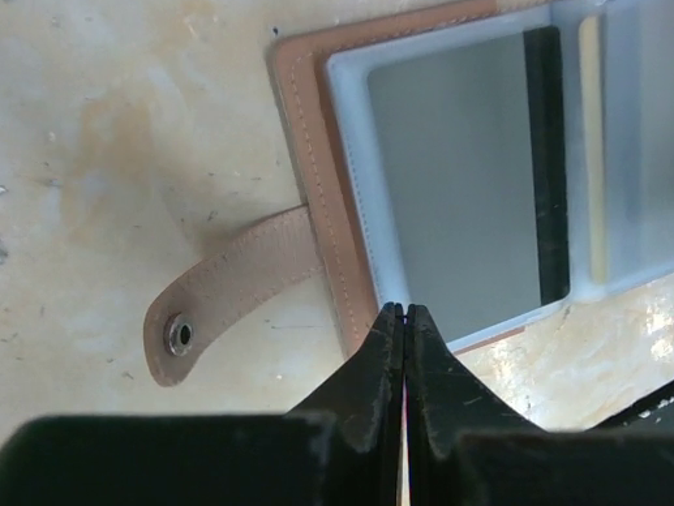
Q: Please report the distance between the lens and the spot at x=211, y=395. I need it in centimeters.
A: Approximately 17.1 centimeters.
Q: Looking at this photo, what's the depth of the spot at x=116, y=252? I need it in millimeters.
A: Approximately 146 millimeters.
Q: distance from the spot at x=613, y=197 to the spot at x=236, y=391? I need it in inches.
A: Approximately 5.1 inches.
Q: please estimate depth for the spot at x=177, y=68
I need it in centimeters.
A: Approximately 13.2 centimeters.
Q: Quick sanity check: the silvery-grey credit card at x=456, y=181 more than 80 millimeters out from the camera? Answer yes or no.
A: Yes.
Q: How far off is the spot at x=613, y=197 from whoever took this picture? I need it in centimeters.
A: Approximately 16.4 centimeters.
